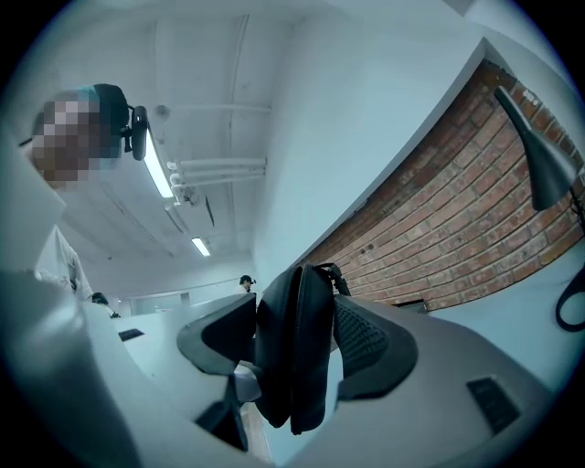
Taking point (x=274, y=184) as the reference, point (x=186, y=267) is farther away by 6 ft.
Taking point (x=292, y=130) as the reference, point (x=185, y=283) is farther away by 7 ft.
Taking point (x=381, y=117) as the reference, point (x=214, y=291) is farther away by 10 ft.
In the real scene, point (x=381, y=117) and point (x=186, y=267) are separated by 17 ft, point to point.
Measured point to point, point (x=185, y=283) and point (x=274, y=184) are 13 ft apart.
